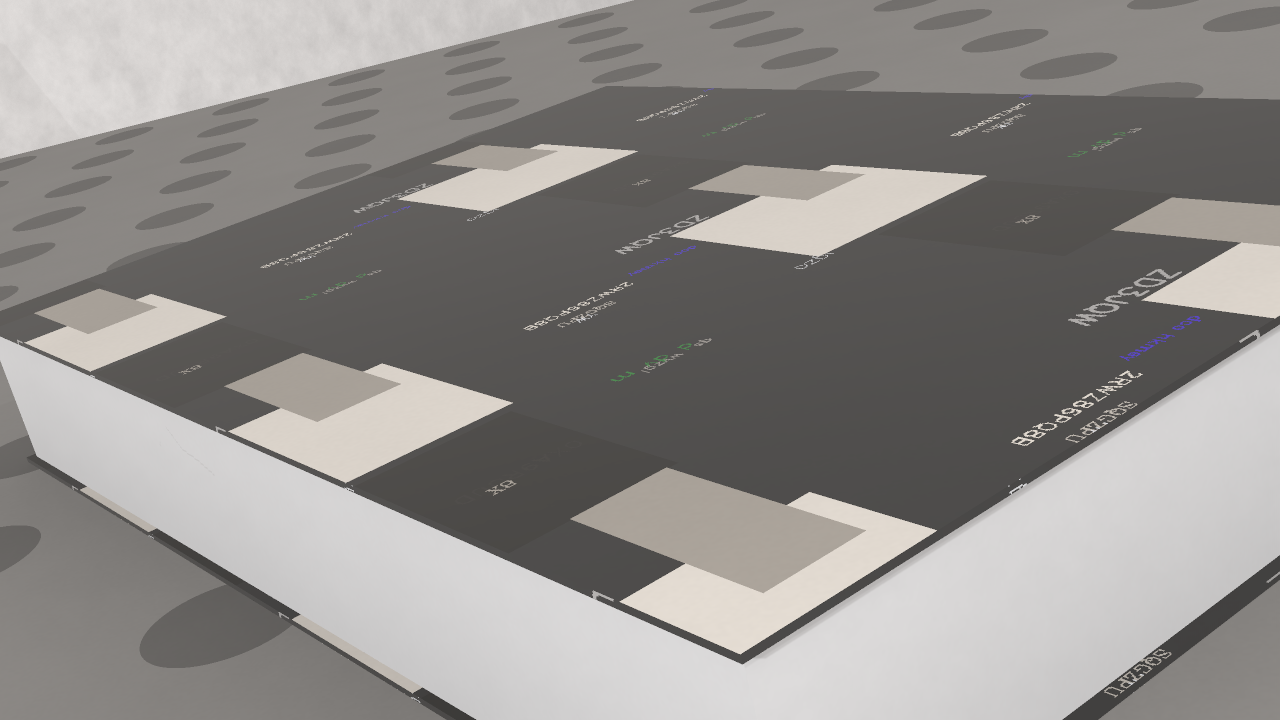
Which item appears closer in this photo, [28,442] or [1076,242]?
[1076,242]

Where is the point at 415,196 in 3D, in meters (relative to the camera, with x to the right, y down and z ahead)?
(-0.045, -0.032, 0.333)

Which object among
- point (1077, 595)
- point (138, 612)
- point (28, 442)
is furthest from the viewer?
point (28, 442)

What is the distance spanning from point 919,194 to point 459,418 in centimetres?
8.6

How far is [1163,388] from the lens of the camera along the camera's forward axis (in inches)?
6.67

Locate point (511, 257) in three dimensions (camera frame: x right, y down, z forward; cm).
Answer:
(-2.1, -1.7, 27.3)

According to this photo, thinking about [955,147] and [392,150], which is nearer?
[955,147]

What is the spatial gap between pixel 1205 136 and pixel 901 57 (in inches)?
10.20

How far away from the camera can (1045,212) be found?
0.759 feet

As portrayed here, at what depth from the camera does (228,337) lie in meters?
0.267

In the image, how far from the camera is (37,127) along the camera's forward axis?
2672 mm

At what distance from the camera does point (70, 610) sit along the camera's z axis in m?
0.256

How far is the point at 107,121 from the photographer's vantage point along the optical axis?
2.785m

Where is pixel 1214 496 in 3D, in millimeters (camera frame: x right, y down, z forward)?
(62, 15, 181)

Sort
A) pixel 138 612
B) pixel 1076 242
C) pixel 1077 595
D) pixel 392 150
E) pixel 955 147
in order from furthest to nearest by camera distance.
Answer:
pixel 392 150 → pixel 955 147 → pixel 138 612 → pixel 1076 242 → pixel 1077 595

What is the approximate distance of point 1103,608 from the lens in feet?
0.564

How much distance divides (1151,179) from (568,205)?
105 mm

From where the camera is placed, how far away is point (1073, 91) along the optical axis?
0.415 meters

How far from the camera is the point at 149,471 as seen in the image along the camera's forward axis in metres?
0.267

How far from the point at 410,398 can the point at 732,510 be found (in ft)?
0.220

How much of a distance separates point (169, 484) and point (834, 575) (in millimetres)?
145

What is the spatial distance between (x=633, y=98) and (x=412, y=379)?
164mm

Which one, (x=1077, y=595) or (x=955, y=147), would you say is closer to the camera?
(x=1077, y=595)
